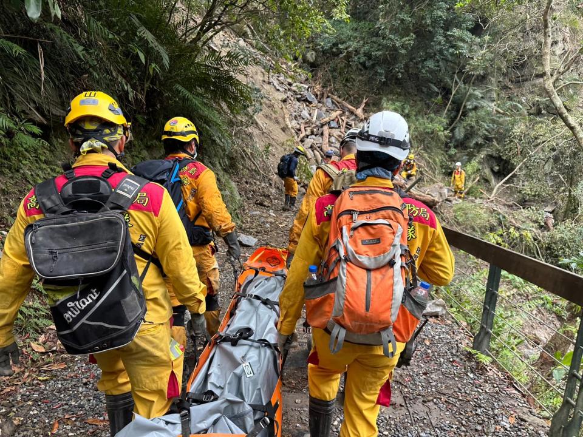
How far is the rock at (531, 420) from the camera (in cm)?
296.5
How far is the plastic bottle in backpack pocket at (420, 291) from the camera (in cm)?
205.8
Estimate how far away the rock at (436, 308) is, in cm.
478.5
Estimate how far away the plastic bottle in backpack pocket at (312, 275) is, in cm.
206.6
